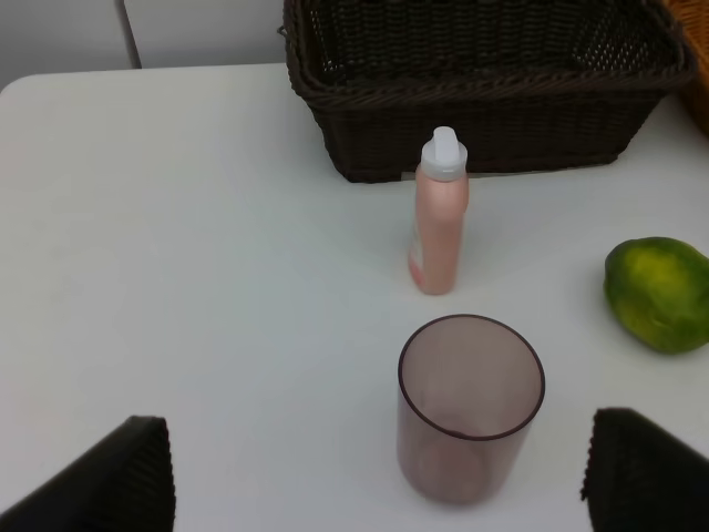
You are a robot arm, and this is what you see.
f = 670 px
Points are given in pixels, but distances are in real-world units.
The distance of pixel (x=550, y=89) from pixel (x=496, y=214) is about 10.3 cm.
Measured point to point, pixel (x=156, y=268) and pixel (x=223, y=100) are 20.2 cm apart.
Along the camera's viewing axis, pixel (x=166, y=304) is 46.4 cm out.
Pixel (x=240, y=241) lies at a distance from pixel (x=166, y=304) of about 7.4 cm.
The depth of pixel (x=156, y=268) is 48.5 cm.
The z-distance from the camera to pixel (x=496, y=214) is 52.4 cm.
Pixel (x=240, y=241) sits 50.3 cm from the camera.
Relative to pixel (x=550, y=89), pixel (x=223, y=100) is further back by 15.0 cm.
